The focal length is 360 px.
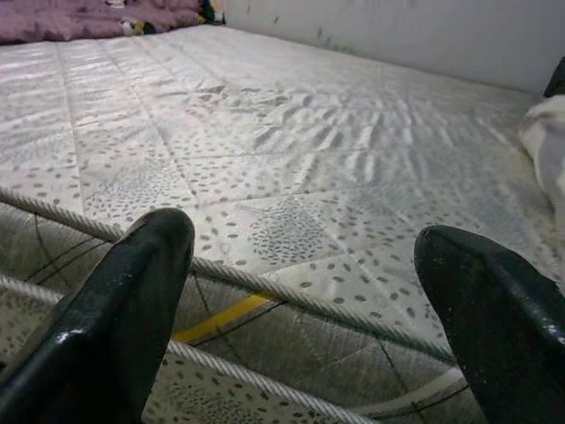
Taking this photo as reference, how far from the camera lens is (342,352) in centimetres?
24.4

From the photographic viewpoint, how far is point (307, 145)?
500 mm

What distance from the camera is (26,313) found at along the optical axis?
302 mm

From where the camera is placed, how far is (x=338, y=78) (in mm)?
926

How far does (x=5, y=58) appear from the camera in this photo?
2.047 feet

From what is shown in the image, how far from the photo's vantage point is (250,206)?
1.118 feet

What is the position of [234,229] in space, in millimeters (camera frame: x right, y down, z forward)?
(-44, 15, 306)

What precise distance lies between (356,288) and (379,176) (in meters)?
0.220

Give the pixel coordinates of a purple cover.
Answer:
(88, 18)

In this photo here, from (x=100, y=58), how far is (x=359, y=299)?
0.733 meters

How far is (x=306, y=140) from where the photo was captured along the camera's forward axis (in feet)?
1.682

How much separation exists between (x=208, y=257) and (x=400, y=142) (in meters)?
0.422

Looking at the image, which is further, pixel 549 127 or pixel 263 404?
pixel 549 127

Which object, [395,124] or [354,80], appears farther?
[354,80]

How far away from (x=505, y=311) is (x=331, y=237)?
0.841 ft

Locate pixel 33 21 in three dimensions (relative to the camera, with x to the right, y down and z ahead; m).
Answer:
(-0.541, -0.408, 0.767)

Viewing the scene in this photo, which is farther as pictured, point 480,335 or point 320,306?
point 320,306

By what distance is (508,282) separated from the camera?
6.6 cm
